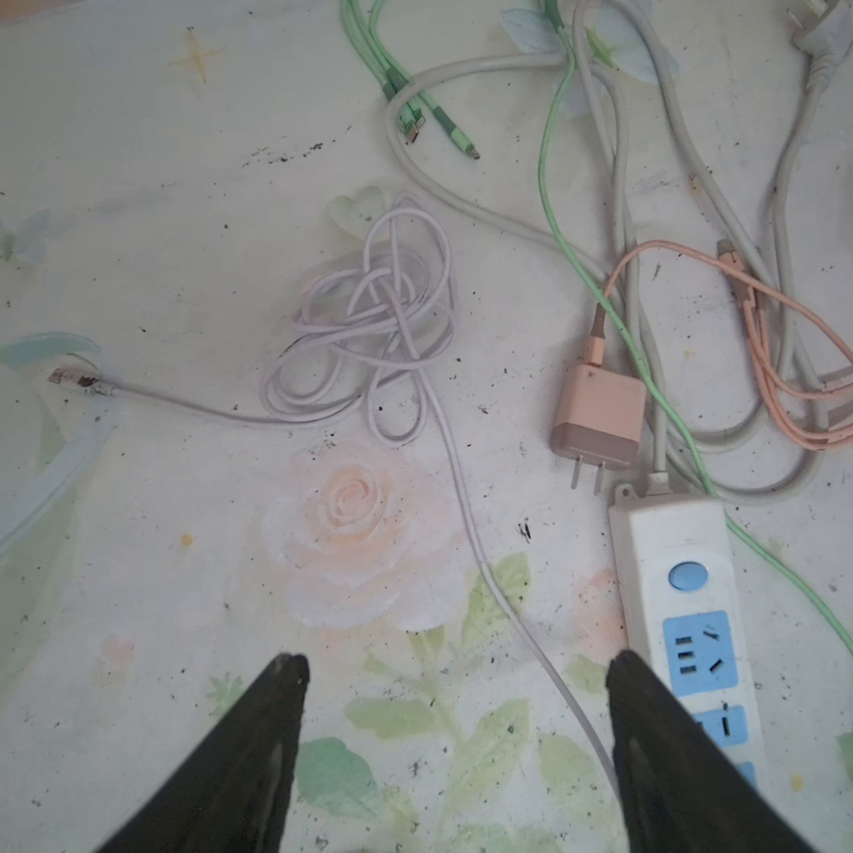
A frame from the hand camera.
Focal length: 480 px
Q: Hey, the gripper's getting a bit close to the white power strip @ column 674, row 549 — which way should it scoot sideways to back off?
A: left
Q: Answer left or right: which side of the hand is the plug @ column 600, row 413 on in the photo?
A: right
